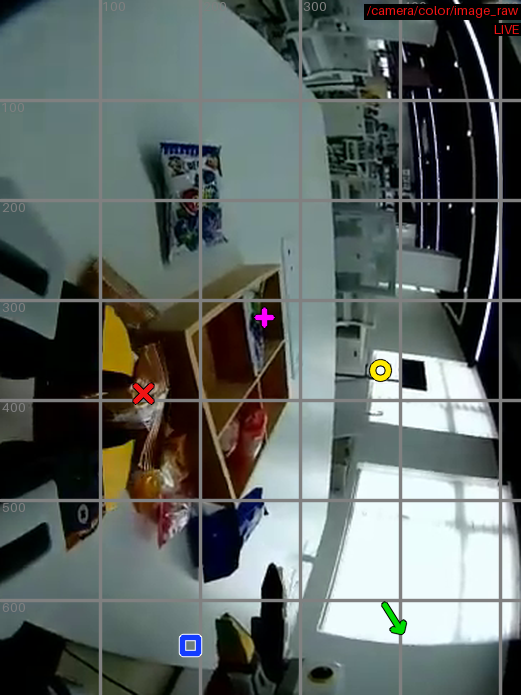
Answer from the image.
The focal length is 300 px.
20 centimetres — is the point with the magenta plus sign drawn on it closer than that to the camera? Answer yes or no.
No.

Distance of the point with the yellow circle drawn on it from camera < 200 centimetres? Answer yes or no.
No.

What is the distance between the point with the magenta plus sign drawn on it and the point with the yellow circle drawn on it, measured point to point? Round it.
approx 396 centimetres

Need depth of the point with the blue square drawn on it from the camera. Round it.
25 centimetres, roughly.

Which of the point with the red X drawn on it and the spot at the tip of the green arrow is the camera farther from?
The spot at the tip of the green arrow is deeper.

